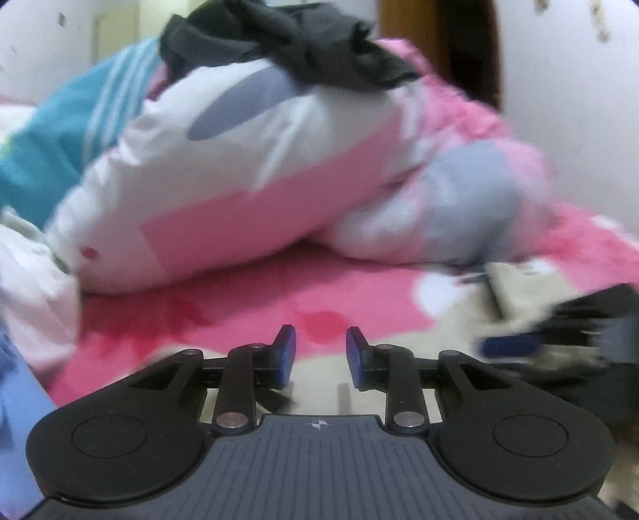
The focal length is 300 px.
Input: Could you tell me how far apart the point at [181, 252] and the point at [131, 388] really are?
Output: That's roughly 21.4 centimetres.
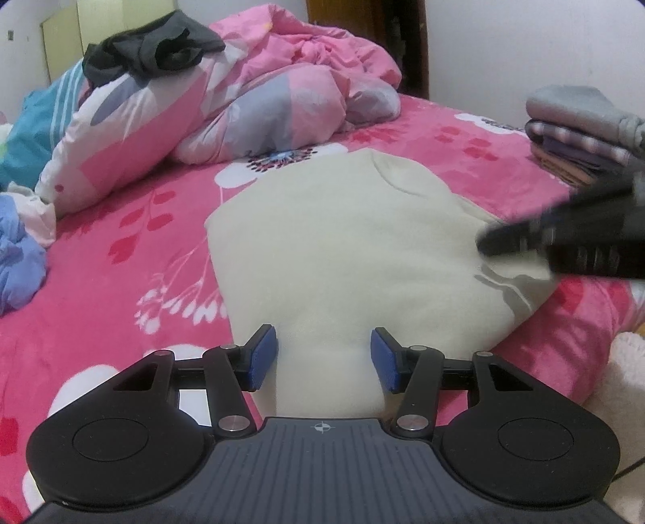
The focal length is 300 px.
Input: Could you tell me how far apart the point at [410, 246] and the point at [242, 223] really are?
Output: That's roughly 12.4 centimetres.
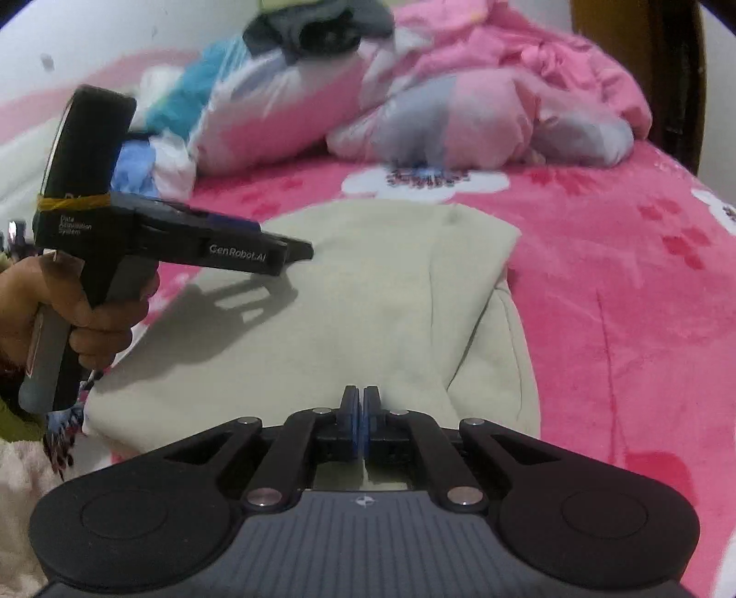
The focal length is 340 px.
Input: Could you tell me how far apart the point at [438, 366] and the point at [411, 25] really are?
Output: That's roughly 63.0 centimetres.
